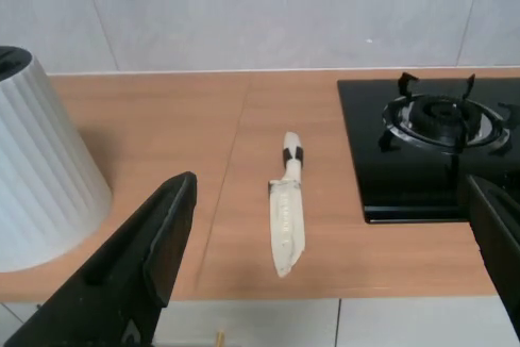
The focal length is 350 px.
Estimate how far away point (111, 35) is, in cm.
77.4
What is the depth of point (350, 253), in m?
0.387
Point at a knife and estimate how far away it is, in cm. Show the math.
Pixel: (287, 228)
Endpoints: (270, 205), (301, 204)
Apparent size = √((301 - 270)² + (205 - 204)²) = 31 px
Physical size ≈ 3.7 cm
Depth = focal length × physical size / apparent size = 350 × 3.7 / 31 = 41.8 cm
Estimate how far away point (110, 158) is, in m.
0.507
